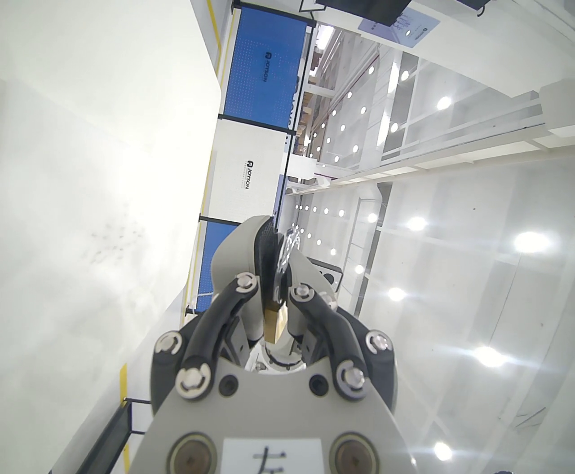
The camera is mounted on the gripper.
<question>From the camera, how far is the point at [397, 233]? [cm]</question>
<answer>722.9</answer>
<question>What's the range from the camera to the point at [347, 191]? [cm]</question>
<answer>1011.9</answer>
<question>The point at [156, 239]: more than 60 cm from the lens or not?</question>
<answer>no</answer>
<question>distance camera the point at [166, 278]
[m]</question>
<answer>0.487</answer>
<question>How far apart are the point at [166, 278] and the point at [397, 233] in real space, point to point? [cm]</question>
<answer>799.1</answer>
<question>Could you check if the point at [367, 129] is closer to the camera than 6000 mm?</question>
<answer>no</answer>
